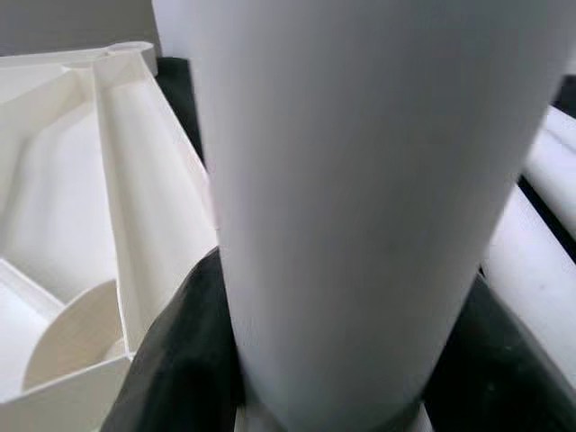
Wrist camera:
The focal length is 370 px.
distance camera to the leg at (378, 199)	4.9 cm.
distance camera to pixel (538, 58)	4.2 cm.
distance camera to pixel (19, 143)	32.9 cm.
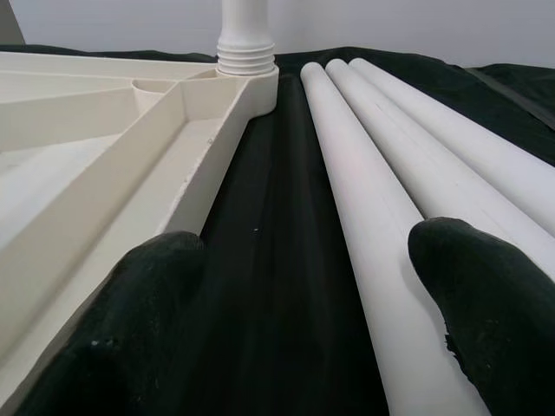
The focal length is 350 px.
distance camera to the innermost leg at (364, 217)	14.9 cm.
distance camera to pixel (307, 352)	12.1 cm.
distance camera to pixel (422, 158)	18.7 cm.
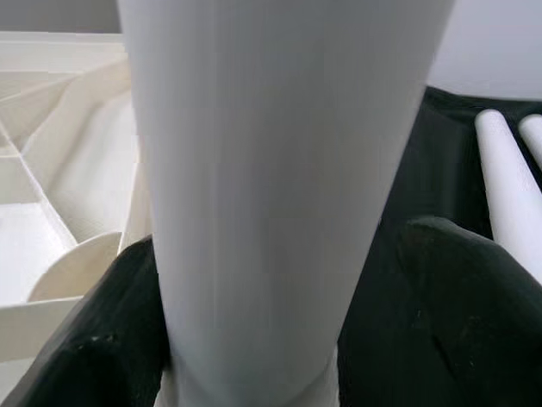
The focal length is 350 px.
distance camera to pixel (427, 309)	8.2 cm.
distance camera to pixel (125, 289)	6.3 cm.
distance camera to pixel (507, 189)	25.7 cm.
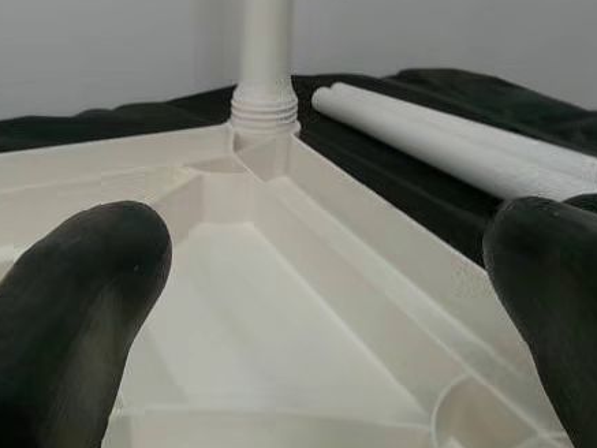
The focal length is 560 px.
distance camera to pixel (153, 220)	9.4 cm.
distance camera to pixel (245, 389)	25.7 cm.
distance camera to pixel (454, 441)	22.9 cm.
